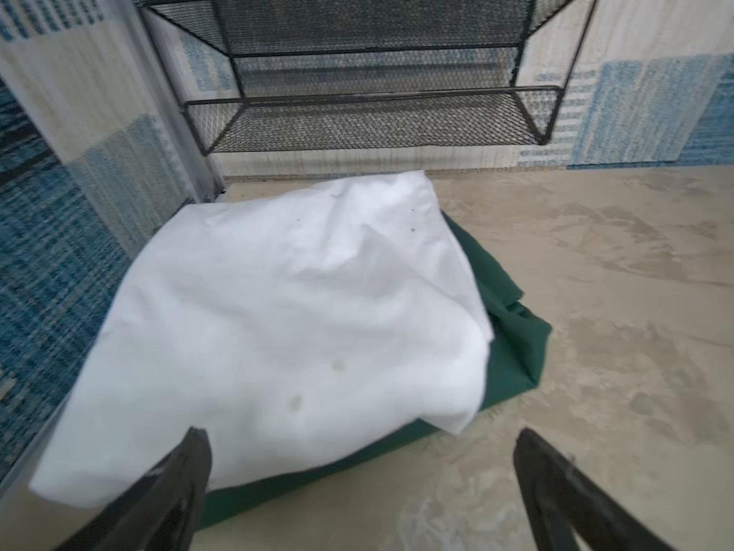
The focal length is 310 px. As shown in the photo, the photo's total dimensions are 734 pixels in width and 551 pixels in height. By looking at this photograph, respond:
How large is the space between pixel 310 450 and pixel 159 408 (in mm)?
76

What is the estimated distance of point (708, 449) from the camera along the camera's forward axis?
17.7 centimetres

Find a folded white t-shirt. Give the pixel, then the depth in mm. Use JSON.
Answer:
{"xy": [296, 324], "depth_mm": 177}

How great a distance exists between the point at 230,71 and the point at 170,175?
0.150 meters

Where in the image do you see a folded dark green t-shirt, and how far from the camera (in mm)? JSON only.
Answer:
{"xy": [510, 344], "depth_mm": 202}

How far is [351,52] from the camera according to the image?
34.5 cm

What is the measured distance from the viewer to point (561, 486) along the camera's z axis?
0.075 m

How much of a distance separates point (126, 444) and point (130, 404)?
0.018 meters

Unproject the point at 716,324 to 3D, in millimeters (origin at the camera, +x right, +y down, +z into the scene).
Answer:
(254, 33, 228)

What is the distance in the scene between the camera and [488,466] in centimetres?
17.9

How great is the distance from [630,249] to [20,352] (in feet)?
1.738

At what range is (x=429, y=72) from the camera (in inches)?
13.90

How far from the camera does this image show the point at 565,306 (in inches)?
9.79

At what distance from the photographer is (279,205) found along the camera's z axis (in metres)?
0.260

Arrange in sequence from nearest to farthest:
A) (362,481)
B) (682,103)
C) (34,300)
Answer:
(362,481)
(34,300)
(682,103)

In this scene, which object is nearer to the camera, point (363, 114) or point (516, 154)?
point (363, 114)

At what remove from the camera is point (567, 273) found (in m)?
0.271

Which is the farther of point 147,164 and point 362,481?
point 147,164

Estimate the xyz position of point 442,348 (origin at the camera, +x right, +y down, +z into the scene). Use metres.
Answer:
(0.036, 0.032, 0.149)
